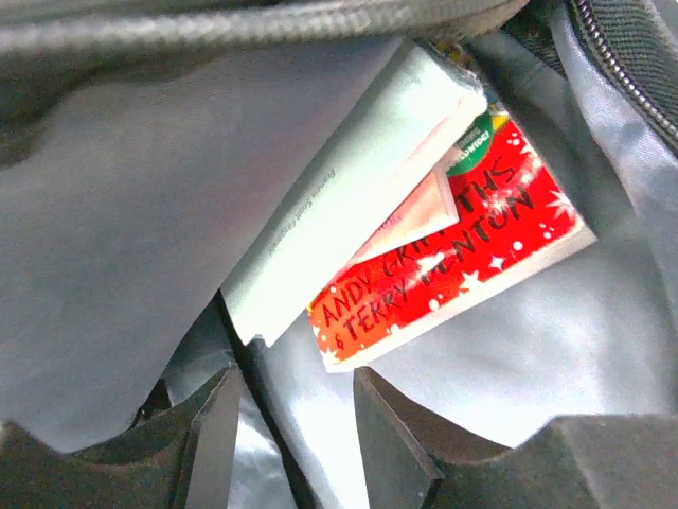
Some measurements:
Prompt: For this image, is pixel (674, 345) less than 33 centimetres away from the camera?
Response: Yes

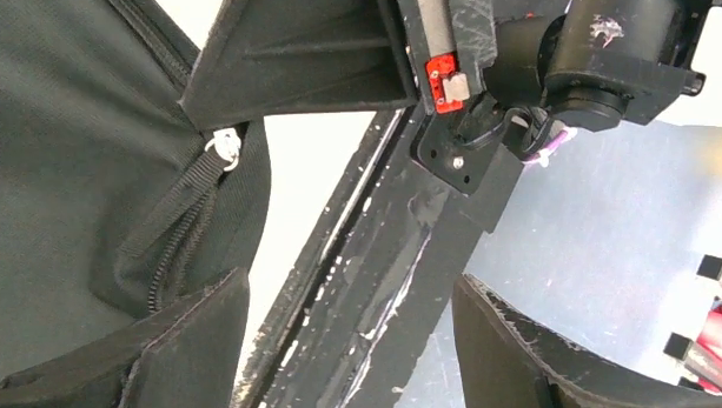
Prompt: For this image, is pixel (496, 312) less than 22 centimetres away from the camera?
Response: Yes

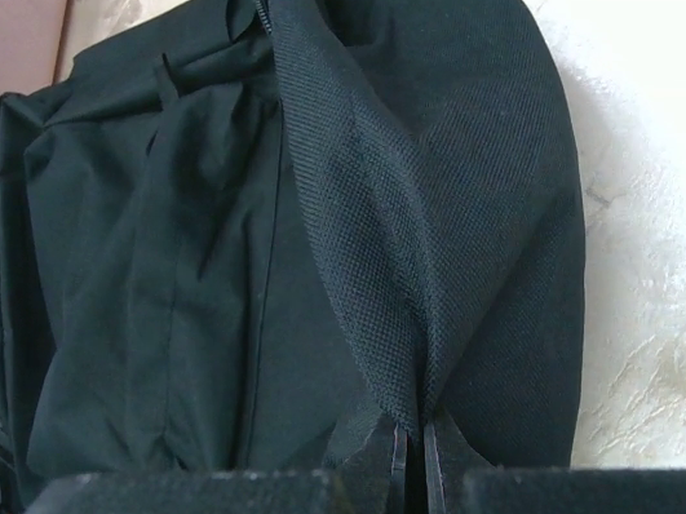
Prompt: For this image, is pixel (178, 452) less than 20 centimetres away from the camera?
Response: No

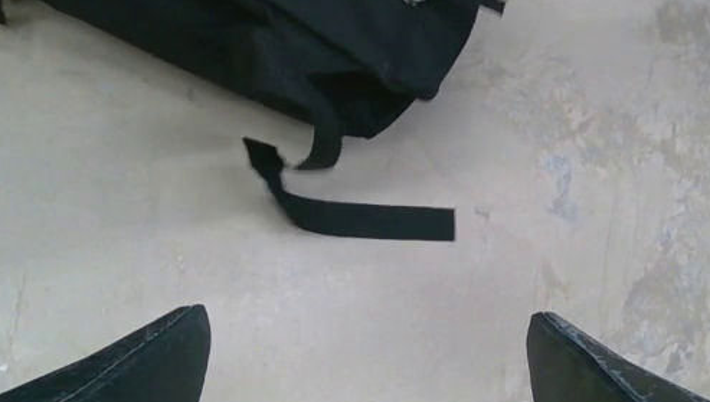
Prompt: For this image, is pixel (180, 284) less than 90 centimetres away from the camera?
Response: Yes

